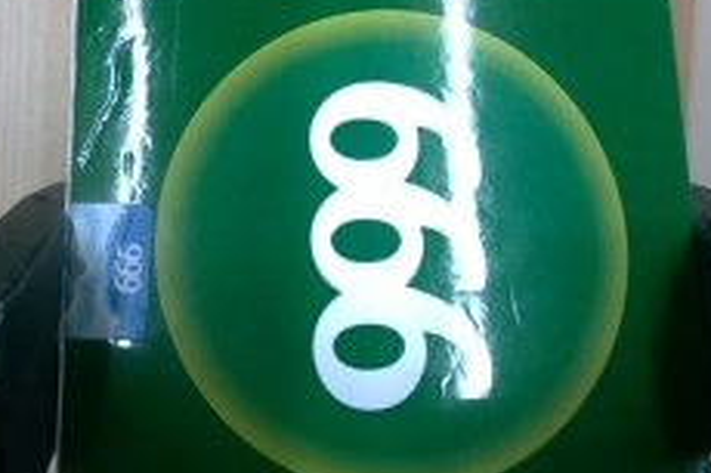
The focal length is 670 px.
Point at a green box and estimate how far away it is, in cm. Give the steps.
Position in the image: (384, 360)
Edge pixels: (72, 222), (690, 222)
Size in the image = 690 − 72 = 618 px
Actual size ≈ 7.7 cm
Depth = focal length × actual size / size in the image = 670 × 7.7 / 618 = 8.3 cm
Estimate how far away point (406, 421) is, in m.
0.080
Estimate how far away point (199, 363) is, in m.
0.080
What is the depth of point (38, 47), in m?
0.182
